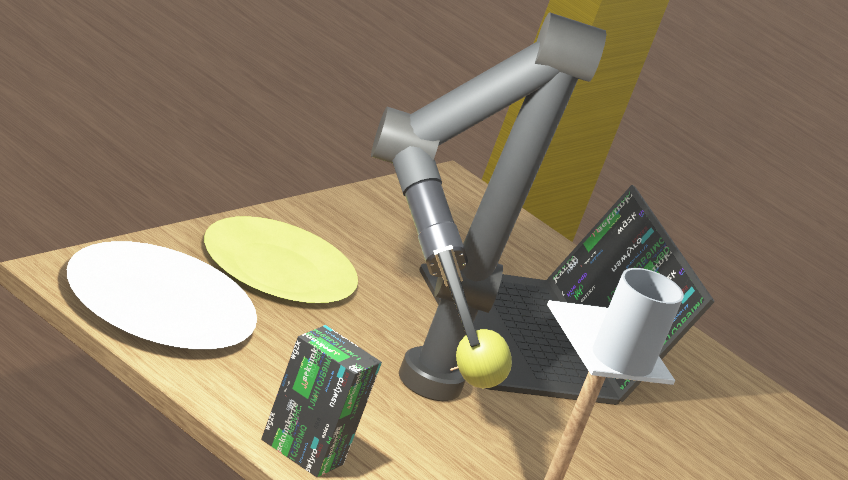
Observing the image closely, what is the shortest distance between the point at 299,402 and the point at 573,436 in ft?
1.138

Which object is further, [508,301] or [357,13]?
[357,13]

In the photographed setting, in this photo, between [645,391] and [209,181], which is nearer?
[645,391]

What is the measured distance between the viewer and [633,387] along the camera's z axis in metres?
4.079

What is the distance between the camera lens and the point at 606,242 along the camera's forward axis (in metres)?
4.270

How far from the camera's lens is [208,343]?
150.95 inches

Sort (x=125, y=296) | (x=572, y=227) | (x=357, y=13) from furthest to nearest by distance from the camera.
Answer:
(x=357, y=13)
(x=572, y=227)
(x=125, y=296)

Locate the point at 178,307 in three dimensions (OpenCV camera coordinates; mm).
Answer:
(-331, 91, 3915)

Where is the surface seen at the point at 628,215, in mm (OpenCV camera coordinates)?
(300, -36, 4261)

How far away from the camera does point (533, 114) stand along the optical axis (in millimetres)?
3690

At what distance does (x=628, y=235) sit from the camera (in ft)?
13.909

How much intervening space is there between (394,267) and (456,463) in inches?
20.00

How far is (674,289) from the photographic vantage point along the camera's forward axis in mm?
3495

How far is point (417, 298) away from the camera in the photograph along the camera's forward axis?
417.5cm

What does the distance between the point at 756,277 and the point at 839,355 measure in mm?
302

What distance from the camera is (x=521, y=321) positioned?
164.92 inches

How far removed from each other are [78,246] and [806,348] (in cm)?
248.3
